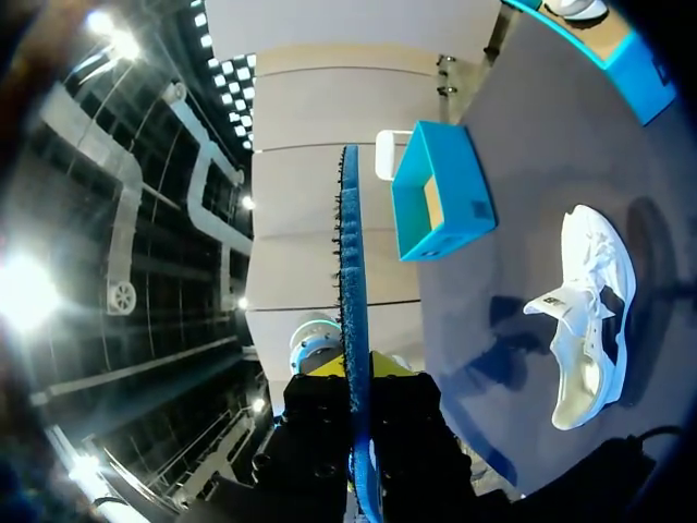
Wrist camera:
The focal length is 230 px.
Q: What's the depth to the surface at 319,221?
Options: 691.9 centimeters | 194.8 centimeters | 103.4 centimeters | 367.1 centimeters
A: 194.8 centimeters
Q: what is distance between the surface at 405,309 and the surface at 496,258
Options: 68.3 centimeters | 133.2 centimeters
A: 133.2 centimeters
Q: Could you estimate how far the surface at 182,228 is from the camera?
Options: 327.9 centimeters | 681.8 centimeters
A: 327.9 centimeters
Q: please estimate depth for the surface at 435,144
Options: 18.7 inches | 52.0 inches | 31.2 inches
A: 18.7 inches
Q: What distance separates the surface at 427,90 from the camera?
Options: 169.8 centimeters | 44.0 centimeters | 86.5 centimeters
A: 169.8 centimeters
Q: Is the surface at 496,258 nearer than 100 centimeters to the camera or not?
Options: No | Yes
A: Yes
